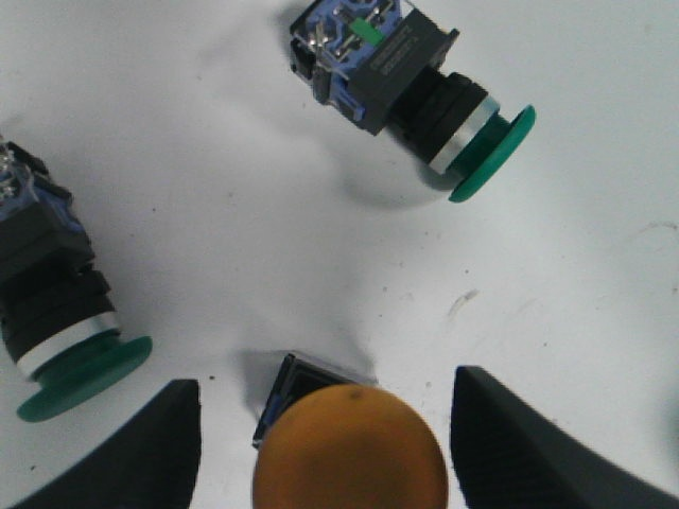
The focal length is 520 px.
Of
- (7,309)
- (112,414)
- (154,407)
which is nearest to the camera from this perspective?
(154,407)

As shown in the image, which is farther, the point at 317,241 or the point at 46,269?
the point at 317,241

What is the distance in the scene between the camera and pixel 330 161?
7.73 inches

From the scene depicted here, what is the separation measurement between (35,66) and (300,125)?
9.8cm

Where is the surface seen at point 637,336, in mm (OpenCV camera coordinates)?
(114, 41, 202)

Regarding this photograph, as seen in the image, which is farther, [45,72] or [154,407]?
[45,72]

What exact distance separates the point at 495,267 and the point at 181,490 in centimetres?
14.2

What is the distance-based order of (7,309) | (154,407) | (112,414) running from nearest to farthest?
1. (154,407)
2. (7,309)
3. (112,414)

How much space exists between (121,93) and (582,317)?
0.192 meters

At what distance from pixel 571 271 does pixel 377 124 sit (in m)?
0.094

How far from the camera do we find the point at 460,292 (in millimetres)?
198

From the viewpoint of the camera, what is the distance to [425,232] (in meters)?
0.198

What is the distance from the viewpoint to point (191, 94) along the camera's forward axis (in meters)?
0.194

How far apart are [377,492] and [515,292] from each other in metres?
0.121

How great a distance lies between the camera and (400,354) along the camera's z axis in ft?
0.638

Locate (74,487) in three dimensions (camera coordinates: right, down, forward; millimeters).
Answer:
(-34, 33, 67)

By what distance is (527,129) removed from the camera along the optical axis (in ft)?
0.542

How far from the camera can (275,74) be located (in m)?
0.197

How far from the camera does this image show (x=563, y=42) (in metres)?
0.206

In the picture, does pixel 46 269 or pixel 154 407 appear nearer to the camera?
pixel 154 407

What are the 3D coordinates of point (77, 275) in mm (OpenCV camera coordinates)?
(-80, 13, 159)

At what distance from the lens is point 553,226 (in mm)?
202

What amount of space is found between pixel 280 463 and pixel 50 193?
11.4cm
